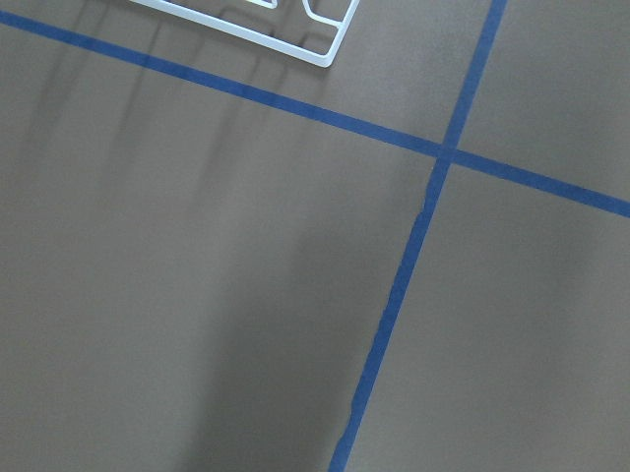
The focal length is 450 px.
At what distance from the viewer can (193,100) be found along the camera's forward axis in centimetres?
33.3

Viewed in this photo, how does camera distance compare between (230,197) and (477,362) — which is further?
(230,197)

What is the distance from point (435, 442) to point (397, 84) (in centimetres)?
24.0

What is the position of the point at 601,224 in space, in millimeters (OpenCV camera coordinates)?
(185, -6, 293)

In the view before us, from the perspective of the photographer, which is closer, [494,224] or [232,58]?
[494,224]

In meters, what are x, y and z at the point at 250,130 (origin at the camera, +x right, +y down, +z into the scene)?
(-0.047, -0.075, 0.326)

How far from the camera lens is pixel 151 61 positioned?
340mm

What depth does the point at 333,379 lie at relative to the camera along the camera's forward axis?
0.990ft

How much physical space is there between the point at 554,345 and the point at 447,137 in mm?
152

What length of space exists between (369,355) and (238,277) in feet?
0.339

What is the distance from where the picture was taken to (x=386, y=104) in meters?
0.317

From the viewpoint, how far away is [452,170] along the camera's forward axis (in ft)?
1.009

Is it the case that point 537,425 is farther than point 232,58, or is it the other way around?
point 232,58

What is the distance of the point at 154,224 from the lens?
32.6 centimetres

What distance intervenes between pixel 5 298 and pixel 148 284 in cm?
11.0

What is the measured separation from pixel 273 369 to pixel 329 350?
0.131 feet

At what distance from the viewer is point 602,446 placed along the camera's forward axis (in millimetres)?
280

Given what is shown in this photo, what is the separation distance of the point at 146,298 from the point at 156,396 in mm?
68

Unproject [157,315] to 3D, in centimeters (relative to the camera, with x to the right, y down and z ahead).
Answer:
(-11.1, 5.7, 31.9)

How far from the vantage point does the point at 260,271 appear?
1.032 ft

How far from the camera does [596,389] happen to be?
0.930ft
